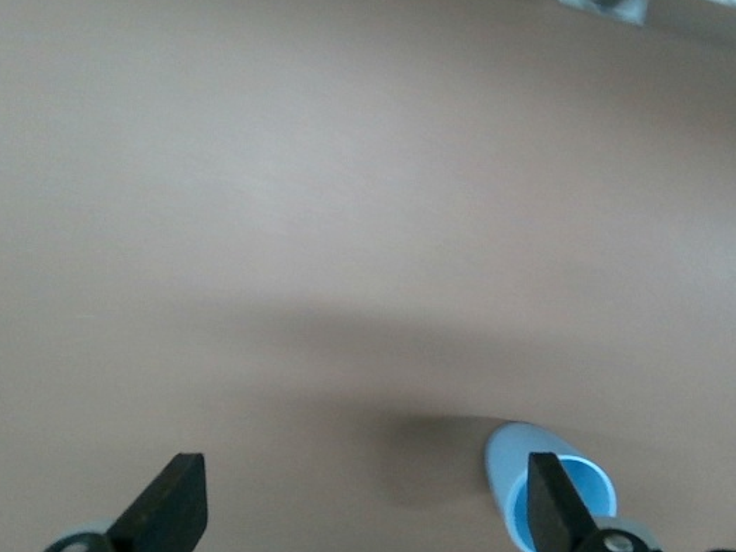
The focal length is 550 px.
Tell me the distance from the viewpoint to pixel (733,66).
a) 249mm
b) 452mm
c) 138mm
b
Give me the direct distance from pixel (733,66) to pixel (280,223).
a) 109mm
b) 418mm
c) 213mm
b
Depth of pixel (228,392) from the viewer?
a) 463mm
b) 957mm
a
